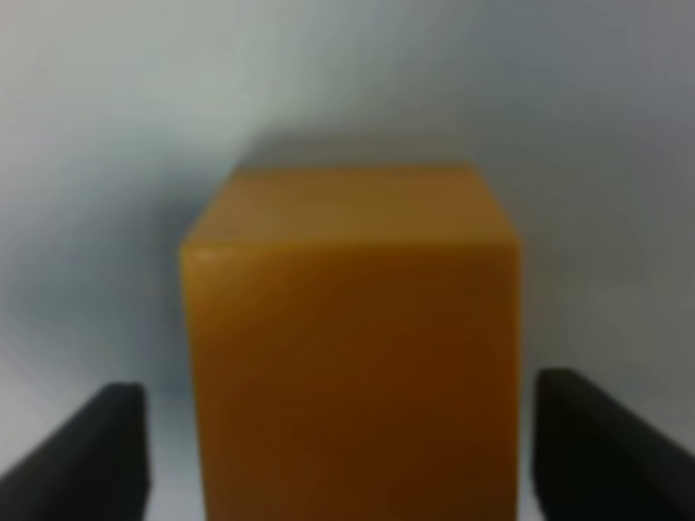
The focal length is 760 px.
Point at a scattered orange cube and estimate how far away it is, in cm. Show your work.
Location: (350, 331)
Opposite edges: (189, 343), (520, 343)
Span in the image = 520 - 189 = 331 px
Physical span: about 4.5 cm
Distance = focal length * physical span / span in the image = 760 * 4.5 / 331 = 10.3 cm
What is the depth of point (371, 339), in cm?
10.3
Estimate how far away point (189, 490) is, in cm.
15.0
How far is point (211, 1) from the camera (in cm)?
12.1
